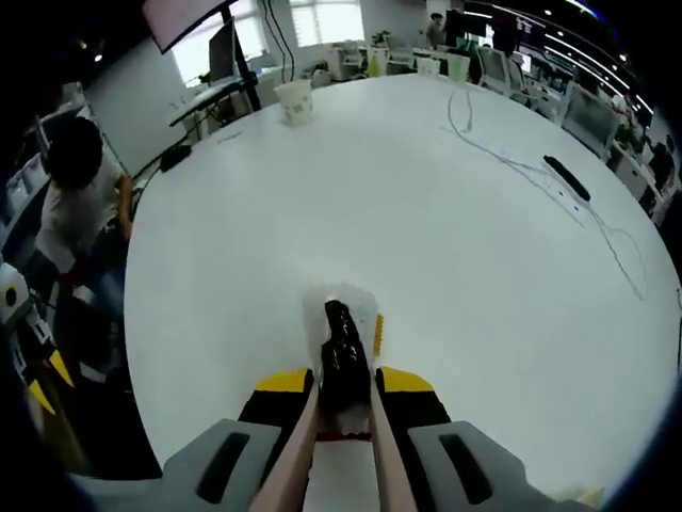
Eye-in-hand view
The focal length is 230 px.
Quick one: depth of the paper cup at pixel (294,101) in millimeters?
329
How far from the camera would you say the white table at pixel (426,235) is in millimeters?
195
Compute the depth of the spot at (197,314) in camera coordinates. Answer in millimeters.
177
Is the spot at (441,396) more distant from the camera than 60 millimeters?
Yes
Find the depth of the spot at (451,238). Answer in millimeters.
191
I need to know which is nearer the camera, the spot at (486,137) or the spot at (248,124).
spot at (486,137)
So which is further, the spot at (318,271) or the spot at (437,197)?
spot at (437,197)
